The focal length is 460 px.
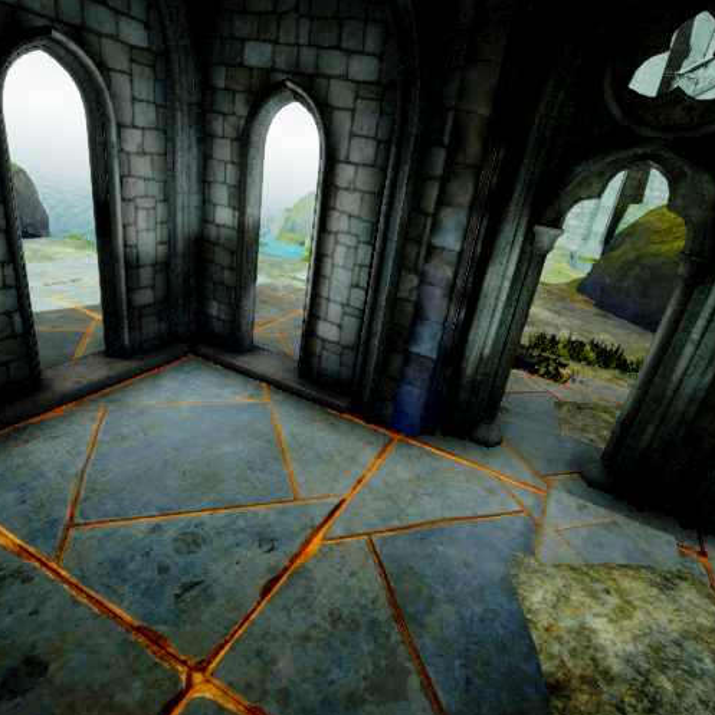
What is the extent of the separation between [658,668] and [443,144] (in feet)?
12.2

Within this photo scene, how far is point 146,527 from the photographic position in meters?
3.19

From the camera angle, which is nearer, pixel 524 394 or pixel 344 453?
pixel 344 453

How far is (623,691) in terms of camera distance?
96.8 inches

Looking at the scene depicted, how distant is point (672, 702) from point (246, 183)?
5.11 meters

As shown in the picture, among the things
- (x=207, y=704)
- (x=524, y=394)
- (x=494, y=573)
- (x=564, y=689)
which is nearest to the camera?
(x=207, y=704)

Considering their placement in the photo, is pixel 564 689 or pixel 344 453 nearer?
pixel 564 689

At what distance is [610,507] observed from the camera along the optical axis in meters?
4.12

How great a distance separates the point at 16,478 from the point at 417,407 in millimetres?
3336

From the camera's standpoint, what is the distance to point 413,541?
11.2 feet

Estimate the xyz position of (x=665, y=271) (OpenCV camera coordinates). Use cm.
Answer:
(786, -222, 1164)

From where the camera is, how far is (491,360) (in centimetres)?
449

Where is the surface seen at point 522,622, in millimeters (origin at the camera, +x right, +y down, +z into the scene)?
(1055, 1682, 2930)

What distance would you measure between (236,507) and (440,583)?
1568 millimetres

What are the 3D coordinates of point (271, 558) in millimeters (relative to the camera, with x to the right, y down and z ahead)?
(-576, 1343, 3095)

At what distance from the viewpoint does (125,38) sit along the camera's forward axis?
395 cm

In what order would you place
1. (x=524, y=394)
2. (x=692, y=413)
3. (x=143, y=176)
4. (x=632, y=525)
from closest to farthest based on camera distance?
(x=692, y=413)
(x=632, y=525)
(x=143, y=176)
(x=524, y=394)

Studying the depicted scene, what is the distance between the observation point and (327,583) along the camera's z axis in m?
2.99

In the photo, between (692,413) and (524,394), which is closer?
(692,413)

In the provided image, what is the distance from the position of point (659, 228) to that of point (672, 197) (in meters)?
11.7

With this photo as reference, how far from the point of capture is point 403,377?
4.53 metres

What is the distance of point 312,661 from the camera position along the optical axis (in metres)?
2.53

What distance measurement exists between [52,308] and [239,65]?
4.14 meters
